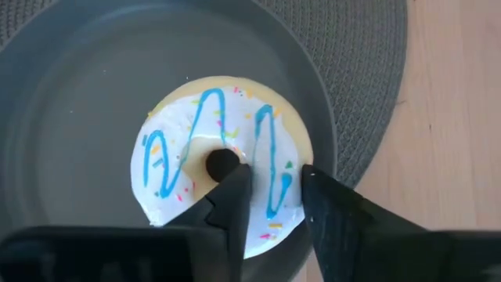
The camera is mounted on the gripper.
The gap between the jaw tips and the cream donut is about 3.8 centimeters.
